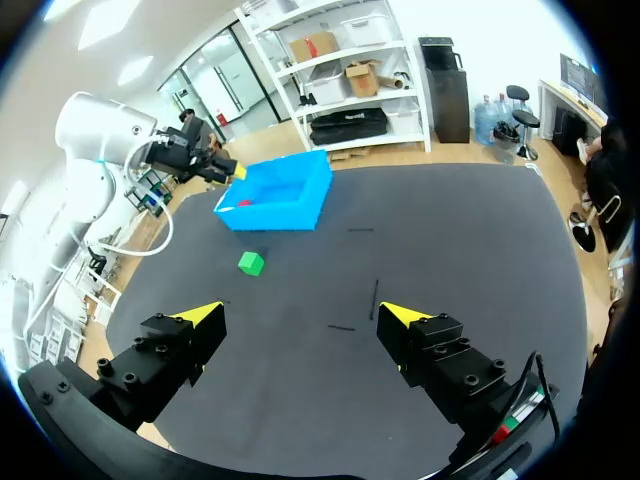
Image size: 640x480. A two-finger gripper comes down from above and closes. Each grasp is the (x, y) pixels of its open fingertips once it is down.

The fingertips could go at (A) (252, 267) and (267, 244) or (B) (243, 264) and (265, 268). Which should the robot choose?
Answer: B

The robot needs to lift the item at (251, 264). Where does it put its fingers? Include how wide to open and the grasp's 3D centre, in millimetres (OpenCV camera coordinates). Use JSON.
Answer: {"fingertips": [[247, 281], [264, 253]], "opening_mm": 63, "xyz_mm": [-94, 61, 367]}

